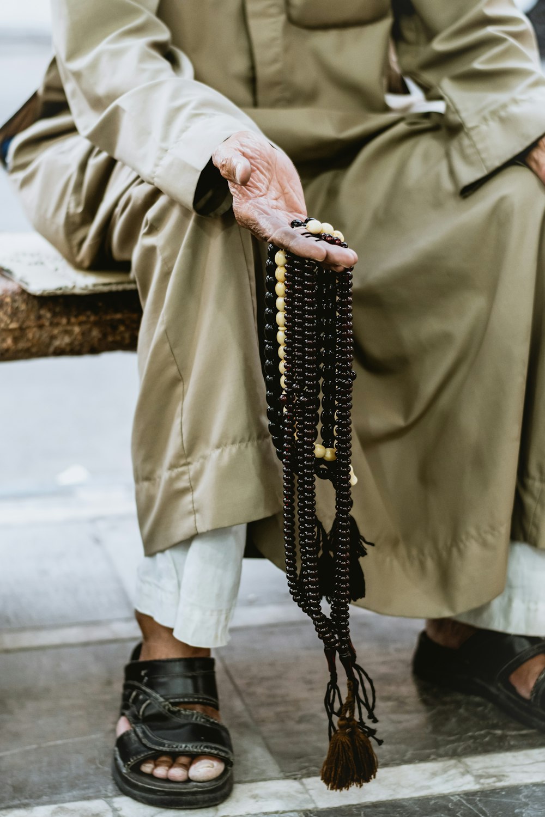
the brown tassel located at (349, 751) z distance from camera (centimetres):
122
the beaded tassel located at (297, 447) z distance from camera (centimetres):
117
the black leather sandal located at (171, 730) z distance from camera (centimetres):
129
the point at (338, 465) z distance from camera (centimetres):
118
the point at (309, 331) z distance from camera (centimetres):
115
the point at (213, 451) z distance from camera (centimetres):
124
